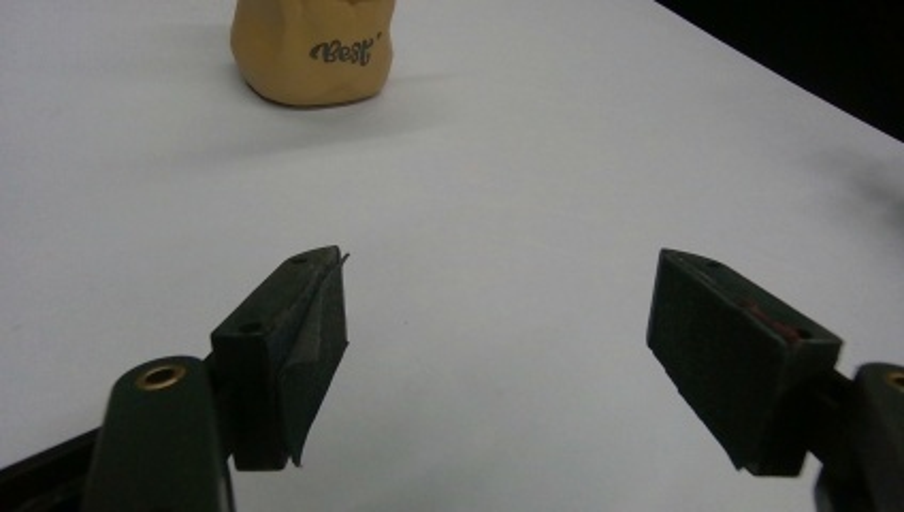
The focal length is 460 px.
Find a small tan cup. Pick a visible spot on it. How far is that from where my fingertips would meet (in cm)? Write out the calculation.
Where the fingertips would meet: at (494, 283), depth: about 11.2 cm
Small tan cup: at (312, 45), depth: about 22.1 cm
Ahead = object depth - fingertip depth = 22.1 - 11.2 = 10.9 cm
Right of the fingertips: about -7.7 cm
Down from the fingertips: about -10.8 cm
Distance = sqrt(ahead^2 + right^2 + down^2) = sqrt(10.9^2 + (-7.7)^2 + (-10.8)^2) = 17.2 cm
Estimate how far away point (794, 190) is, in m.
0.328
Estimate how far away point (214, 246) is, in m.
0.165
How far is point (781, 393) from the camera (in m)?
0.066
